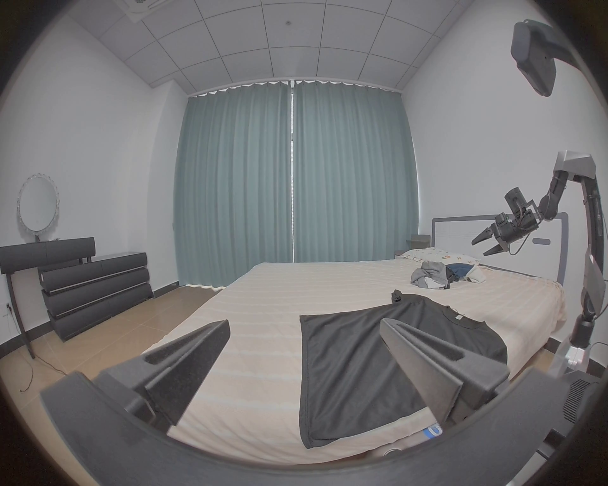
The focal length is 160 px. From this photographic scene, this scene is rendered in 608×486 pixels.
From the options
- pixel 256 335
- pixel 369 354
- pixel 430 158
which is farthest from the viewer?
pixel 430 158

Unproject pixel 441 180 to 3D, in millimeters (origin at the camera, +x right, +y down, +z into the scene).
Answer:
(1568, -706, 1449)

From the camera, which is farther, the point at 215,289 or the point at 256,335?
the point at 215,289

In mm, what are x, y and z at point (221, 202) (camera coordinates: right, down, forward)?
(-1011, -496, 1876)

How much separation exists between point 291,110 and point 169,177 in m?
1.839

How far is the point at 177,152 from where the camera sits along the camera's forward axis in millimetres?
1787

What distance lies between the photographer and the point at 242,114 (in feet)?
5.857

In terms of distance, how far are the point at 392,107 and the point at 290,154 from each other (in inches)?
68.64

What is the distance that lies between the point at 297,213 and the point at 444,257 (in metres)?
1.558

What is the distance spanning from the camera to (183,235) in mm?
1899

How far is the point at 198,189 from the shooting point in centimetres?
185.3

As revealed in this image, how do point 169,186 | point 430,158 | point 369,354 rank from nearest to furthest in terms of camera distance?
point 369,354, point 430,158, point 169,186

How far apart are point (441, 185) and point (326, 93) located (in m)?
1.933

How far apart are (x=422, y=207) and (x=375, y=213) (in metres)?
0.678

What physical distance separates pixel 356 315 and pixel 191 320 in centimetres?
60.1

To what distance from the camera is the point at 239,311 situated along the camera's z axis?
60.3 cm

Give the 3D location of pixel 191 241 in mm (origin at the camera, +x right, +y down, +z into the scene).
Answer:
(-1477, -15, 1909)

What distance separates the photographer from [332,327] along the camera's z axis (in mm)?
487

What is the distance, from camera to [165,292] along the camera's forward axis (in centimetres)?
169.3

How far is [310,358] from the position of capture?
0.357m

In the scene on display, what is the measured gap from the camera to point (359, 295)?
2.452 feet
